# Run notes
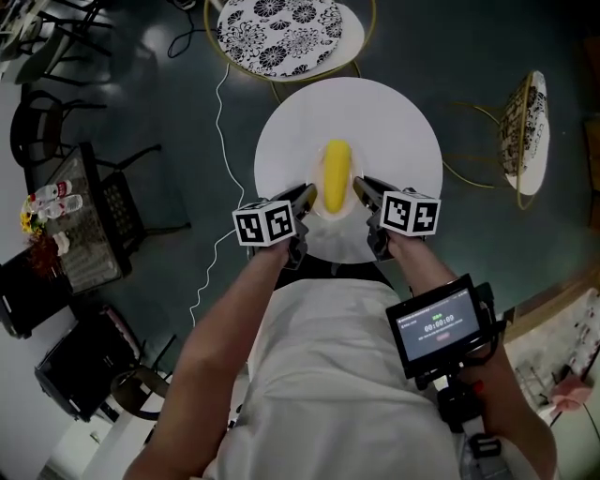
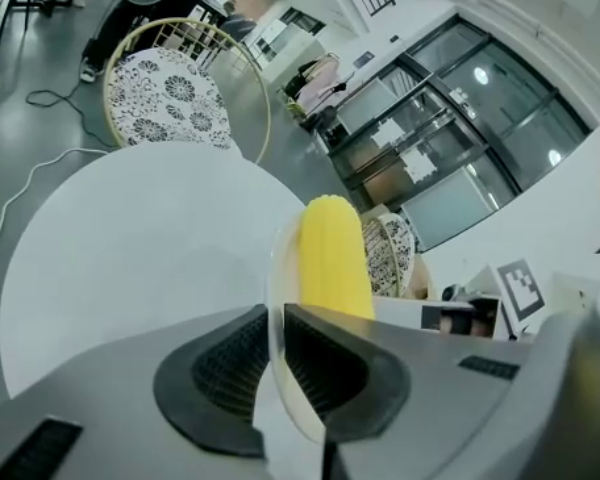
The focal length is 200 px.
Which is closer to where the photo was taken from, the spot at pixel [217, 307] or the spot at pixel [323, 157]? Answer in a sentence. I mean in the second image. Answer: For the spot at pixel [217, 307] versus the spot at pixel [323, 157], closer to the camera is the spot at pixel [217, 307].
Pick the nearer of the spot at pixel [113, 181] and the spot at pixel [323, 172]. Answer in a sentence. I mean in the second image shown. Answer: Checking the spot at pixel [113, 181] against the spot at pixel [323, 172], the one with less depth is the spot at pixel [113, 181].
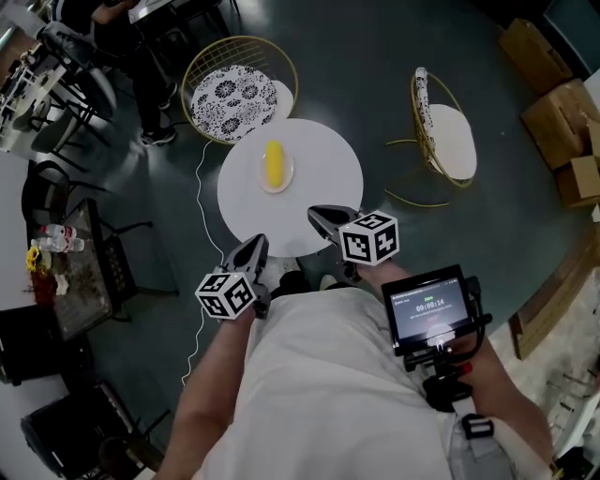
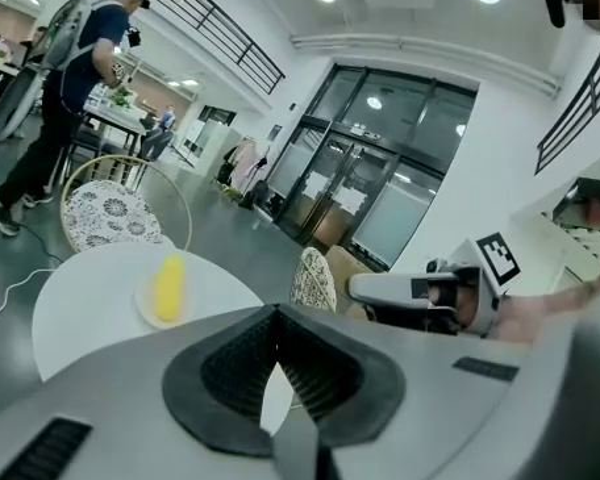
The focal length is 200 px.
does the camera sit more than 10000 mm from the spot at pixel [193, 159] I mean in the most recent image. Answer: No.
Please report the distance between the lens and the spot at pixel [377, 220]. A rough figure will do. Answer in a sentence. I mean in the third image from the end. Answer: In camera coordinates, the spot at pixel [377, 220] has a depth of 805 mm.
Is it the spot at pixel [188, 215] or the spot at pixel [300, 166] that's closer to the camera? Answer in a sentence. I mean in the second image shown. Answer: Comparing how far the spot at pixel [188, 215] and the spot at pixel [300, 166] are from the camera, the nearer is the spot at pixel [188, 215].
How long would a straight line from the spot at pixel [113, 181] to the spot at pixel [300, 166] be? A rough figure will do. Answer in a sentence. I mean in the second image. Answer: In the real scene, the spot at pixel [113, 181] and the spot at pixel [300, 166] are separated by 2918 mm, point to point.
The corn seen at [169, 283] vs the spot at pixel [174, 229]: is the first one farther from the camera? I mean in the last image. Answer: No.
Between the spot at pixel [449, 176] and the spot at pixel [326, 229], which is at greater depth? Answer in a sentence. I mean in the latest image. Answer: Of the two, the spot at pixel [449, 176] and the spot at pixel [326, 229], the farther is the spot at pixel [326, 229].
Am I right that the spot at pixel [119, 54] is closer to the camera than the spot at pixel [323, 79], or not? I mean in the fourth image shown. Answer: Yes.
